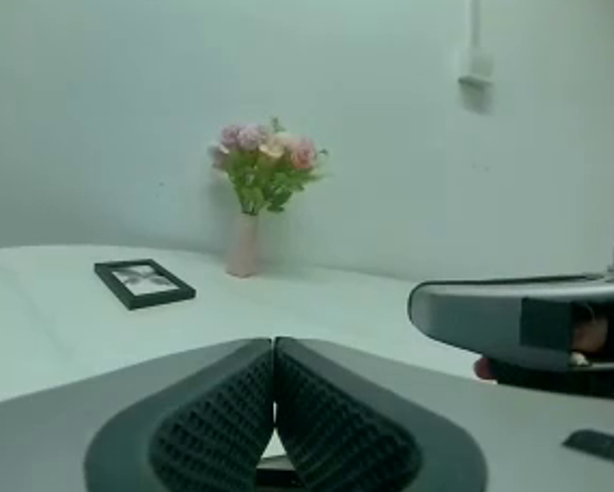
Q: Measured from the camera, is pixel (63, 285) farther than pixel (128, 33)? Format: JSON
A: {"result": false}
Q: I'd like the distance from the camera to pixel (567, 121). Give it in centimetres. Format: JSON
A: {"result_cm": 95.5}
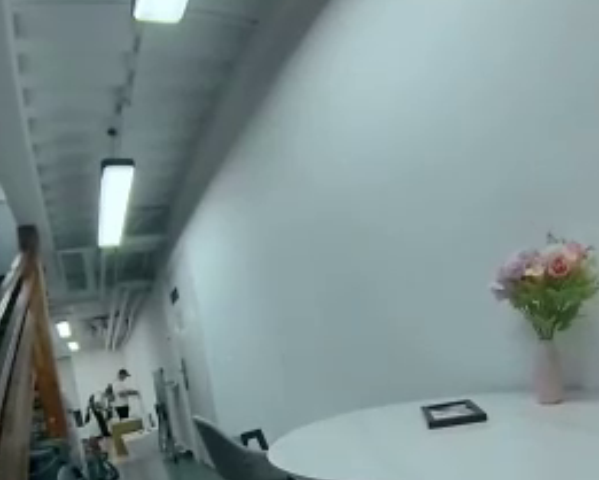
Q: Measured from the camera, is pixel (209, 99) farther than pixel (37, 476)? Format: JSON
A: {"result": true}
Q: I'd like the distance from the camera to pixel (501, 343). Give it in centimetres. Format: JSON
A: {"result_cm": 87.4}
